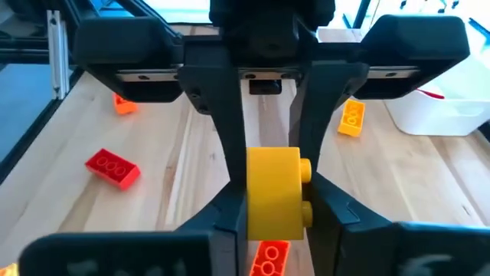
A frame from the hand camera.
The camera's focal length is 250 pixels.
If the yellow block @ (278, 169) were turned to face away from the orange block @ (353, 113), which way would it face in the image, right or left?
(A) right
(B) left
B
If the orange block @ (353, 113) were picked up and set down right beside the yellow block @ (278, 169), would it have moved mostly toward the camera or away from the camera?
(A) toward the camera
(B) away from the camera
A
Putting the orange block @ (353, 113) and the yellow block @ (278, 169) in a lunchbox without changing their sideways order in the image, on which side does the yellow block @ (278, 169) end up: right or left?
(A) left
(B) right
A
